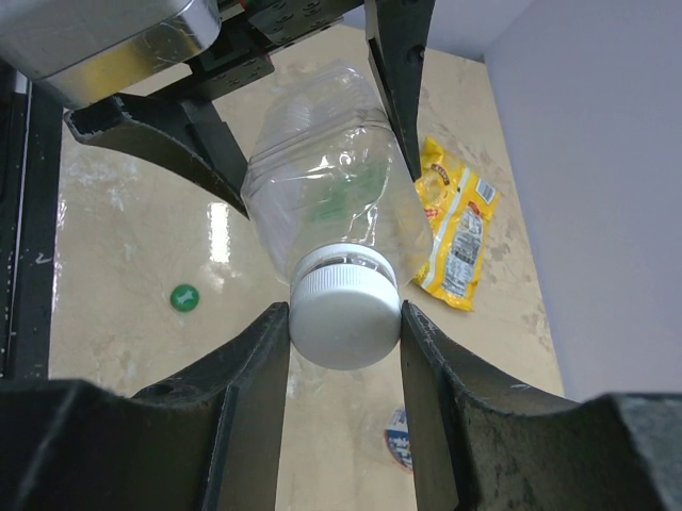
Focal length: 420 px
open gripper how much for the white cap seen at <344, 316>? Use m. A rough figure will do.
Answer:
0.04 meters
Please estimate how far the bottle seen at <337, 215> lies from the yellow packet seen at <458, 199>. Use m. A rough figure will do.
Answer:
0.52 meters
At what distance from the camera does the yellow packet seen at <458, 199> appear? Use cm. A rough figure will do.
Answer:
65 centimeters
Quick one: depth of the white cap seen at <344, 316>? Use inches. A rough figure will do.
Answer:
5 inches
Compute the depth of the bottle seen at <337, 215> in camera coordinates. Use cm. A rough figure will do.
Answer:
17 centimeters
